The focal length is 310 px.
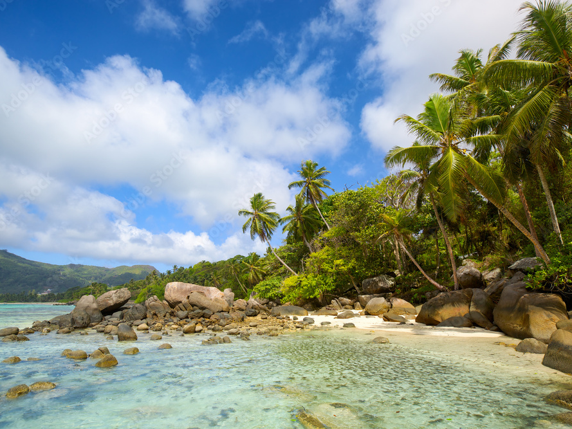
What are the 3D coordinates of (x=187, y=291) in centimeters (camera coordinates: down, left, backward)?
(610, 774, -2427)

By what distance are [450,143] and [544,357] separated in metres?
9.02

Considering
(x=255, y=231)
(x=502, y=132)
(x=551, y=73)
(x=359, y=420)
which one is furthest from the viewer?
(x=255, y=231)

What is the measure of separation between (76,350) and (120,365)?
11.2 ft

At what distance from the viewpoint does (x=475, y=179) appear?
1226 cm

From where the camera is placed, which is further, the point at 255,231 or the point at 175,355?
the point at 255,231

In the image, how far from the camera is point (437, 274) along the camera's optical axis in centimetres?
2065

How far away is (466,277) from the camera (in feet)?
60.1

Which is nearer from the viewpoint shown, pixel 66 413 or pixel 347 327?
pixel 66 413

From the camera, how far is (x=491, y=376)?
20.7ft

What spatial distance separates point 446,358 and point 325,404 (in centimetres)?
472

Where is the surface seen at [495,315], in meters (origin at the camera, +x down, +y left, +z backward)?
(3.76, -7.82, -11.28)

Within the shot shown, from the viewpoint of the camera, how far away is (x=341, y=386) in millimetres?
6092

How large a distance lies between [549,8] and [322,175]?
75.7ft

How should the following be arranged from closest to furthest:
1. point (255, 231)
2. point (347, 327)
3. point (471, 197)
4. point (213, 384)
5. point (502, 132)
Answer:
1. point (213, 384)
2. point (502, 132)
3. point (347, 327)
4. point (471, 197)
5. point (255, 231)

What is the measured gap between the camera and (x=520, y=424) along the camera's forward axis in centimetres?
416

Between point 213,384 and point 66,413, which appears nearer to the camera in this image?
point 66,413

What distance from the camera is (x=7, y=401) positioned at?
5.60 metres

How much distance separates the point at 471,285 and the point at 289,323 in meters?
11.2

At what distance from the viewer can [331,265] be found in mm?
24744

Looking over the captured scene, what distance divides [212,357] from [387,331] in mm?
7951

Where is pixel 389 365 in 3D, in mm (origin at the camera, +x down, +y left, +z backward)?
(3781, -2608, -7641)

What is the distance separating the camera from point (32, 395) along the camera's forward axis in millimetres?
5914
